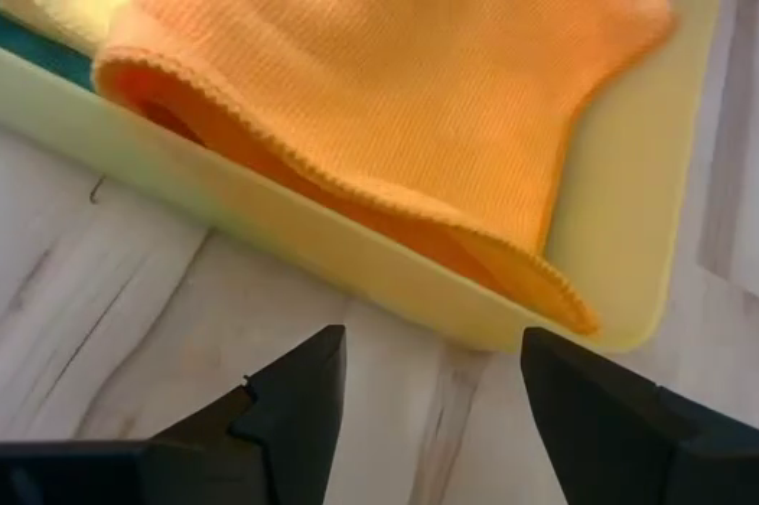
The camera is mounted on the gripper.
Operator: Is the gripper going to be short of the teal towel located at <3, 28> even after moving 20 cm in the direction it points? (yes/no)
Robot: no
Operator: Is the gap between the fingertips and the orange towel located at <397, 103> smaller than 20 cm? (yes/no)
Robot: yes
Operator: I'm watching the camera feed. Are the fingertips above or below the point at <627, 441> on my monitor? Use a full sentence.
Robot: The fingertips appear above the point at <627, 441> in the picture.
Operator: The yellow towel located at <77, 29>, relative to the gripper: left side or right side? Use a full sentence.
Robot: To line up with the yellow towel located at <77, 29>, the gripper must shift left.
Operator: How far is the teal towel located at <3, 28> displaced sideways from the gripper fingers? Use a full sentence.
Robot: I need to move sideways to line up with the teal towel located at <3, 28>, and the move is 14.6 cm left.
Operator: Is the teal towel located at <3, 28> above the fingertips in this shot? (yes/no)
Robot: Yes.
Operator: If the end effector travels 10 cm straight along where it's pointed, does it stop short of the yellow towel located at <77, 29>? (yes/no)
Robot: no
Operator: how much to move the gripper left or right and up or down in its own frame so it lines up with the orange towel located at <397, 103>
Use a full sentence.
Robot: In the gripper's frame, pointing the fingers straight at the orange towel located at <397, 103> calls for a shift of 0.9 cm left and 5.3 cm up.
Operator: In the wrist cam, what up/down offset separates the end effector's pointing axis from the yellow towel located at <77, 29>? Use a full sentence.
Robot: In the gripper frame, the vertical correction needed to align with the yellow towel located at <77, 29> is 7.6 cm up.
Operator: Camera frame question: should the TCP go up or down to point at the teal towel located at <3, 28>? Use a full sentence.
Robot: Aiming the end effector at the teal towel located at <3, 28> requires, in the camera image, a move up.
